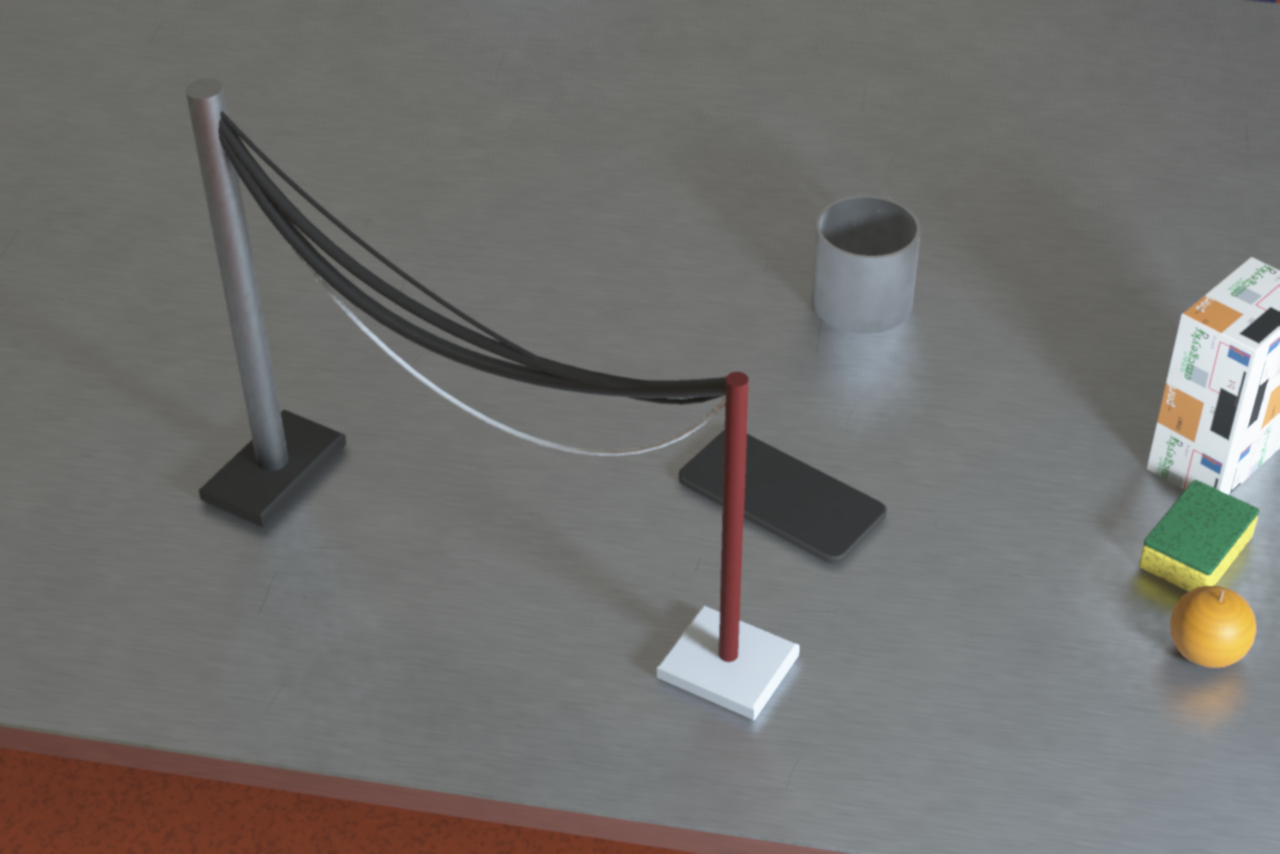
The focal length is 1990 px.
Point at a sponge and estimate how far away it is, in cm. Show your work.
Pixel: (1198, 537)
Edges: (1167, 513), (1231, 562)
Size in pixels = sqrt((1231 - 1167)^2 + (562 - 513)^2) = 81 px
Actual size ≈ 6.1 cm
Depth = focal length * actual size / size in pixels = 1990 * 6.1 / 81 = 149.9 cm
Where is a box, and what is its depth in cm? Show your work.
Pixel: (1223, 384)
Edges: (1207, 484), (1257, 261)
Size in pixels = sqrt((1257 - 1207)^2 + (484 - 261)^2) = 229 px
Actual size ≈ 18.1 cm
Depth = focal length * actual size / size in pixels = 1990 * 18.1 / 229 = 157.3 cm
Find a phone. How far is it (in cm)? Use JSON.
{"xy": [790, 498], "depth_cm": 159.7}
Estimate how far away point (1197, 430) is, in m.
1.568
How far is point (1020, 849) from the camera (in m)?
1.356
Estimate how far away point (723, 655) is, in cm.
145.8
